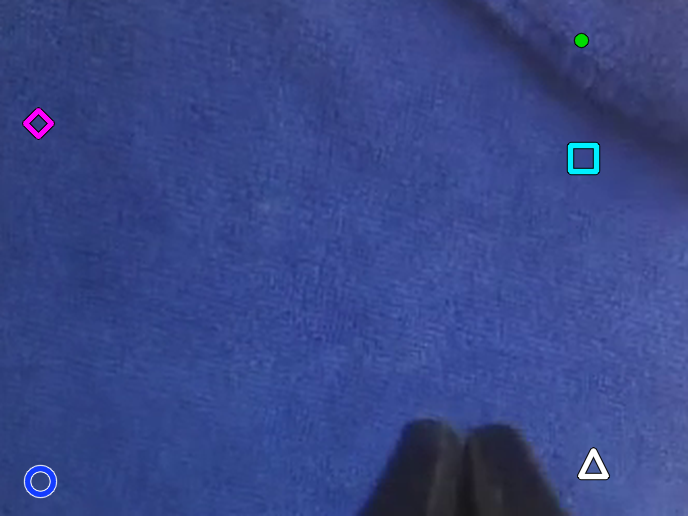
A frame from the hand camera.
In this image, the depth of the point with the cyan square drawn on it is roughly 190 mm.
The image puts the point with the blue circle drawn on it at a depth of 202 mm.
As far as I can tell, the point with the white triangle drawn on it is 200 mm from the camera.
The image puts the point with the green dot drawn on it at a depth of 186 mm.
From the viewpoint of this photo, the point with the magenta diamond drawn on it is 191 mm away.
